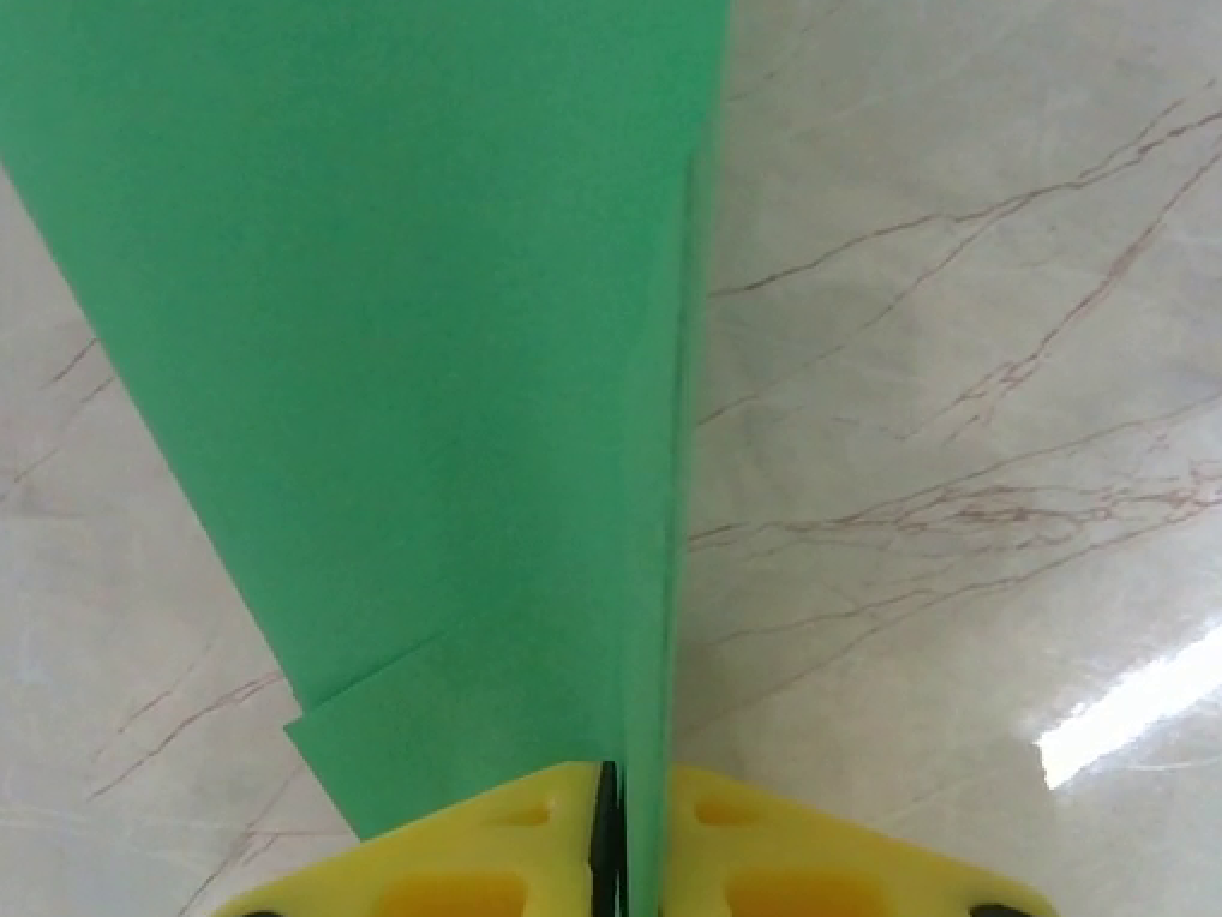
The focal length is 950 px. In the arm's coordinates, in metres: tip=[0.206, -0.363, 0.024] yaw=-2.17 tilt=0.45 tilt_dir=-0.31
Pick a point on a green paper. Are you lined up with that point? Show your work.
Green paper: at (349, 142)
Spot straight below the gripper: (632, 786)
Gap right in the picture ≈ -0.029 m
Gap up in the picture ≈ 0.067 m
Picture right, in the arm's axes = (cos(yaw), sin(yaw)) = (cos(-2.17), sin(-2.17)) = (-0.564, -0.826)
Picture up, in the arm's axes = (-sin(yaw), cos(yaw)) = (0.826, -0.564)
Move = gap right × picture right + gap up × picture up = -0.029 × (-0.564, -0.826) + 0.067 × (0.826, -0.564) = (0.072, -0.014) m
Target = tip + move = (0.206, -0.363) + (0.072, -0.014) = (0.278, -0.377) m
Distance to move = √(0.072² + (-0.014)²) = 0.073 m
Lined up (within 0.02 m)? 0.073 ≥ 0.02, so no
